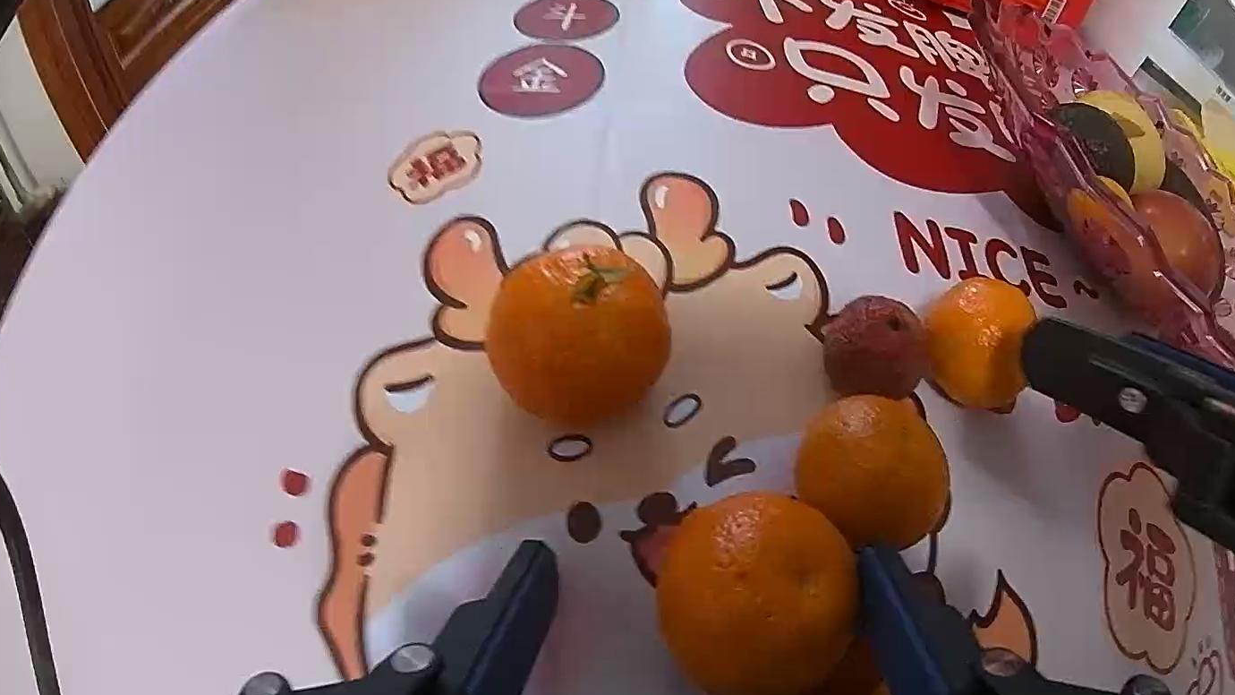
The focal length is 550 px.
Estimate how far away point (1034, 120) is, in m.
0.154
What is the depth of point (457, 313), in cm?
15.0
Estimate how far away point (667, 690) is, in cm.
12.1
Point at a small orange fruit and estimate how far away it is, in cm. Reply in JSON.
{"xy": [759, 578], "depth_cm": 10.1}
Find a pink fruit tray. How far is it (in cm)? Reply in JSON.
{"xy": [1102, 230], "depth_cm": 15.6}
